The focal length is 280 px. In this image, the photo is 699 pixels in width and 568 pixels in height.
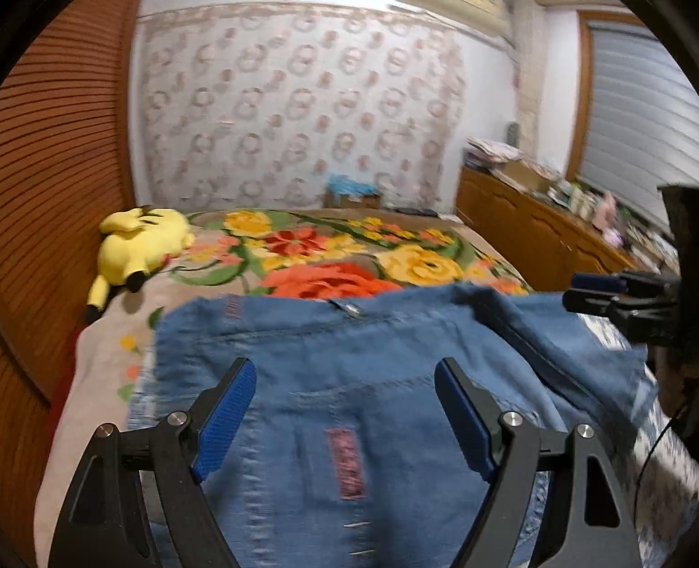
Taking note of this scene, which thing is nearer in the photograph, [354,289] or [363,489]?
[363,489]

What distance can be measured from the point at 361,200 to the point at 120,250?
1.39 meters

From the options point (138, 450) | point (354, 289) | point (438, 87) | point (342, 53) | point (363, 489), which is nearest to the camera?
point (138, 450)

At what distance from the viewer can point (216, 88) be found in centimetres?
126.8

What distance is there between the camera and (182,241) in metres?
0.79

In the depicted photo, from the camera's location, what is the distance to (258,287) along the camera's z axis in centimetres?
71.5

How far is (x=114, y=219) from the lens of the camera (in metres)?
0.55

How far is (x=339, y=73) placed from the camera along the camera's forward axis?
1398 millimetres

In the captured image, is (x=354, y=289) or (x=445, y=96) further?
(x=445, y=96)

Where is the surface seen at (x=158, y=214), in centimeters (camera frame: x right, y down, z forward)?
(-62.8, -23.5, 74.5)

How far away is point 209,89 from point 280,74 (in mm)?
456

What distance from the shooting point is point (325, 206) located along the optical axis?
6.147ft

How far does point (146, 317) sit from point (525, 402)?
67.1 cm

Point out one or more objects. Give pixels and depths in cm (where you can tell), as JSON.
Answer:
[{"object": "blue denim jeans", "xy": [352, 395]}, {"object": "red label", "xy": [347, 463], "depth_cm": 14.8}, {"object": "wooden dresser", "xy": [533, 232], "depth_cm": 135.1}, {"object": "patterned wall covering", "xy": [297, 110], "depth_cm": 149.0}, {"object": "bed", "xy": [306, 255], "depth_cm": 90.9}]

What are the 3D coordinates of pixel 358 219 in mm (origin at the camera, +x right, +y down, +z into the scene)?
(40, -278, 1195)

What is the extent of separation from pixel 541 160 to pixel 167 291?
7.358 ft

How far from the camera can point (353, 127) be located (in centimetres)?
162.8

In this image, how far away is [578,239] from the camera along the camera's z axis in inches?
41.20
